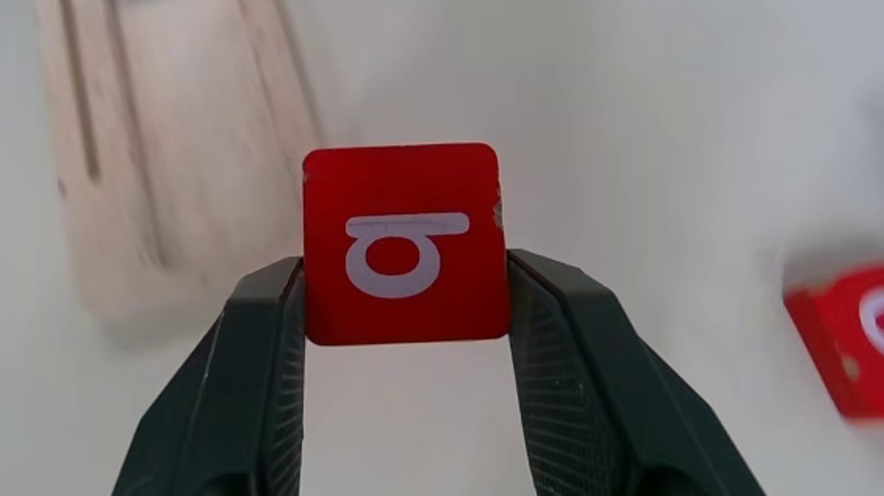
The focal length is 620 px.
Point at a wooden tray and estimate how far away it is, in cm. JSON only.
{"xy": [186, 130], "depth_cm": 16.6}
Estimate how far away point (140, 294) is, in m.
0.15
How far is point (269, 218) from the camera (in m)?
0.16
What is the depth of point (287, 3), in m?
0.18
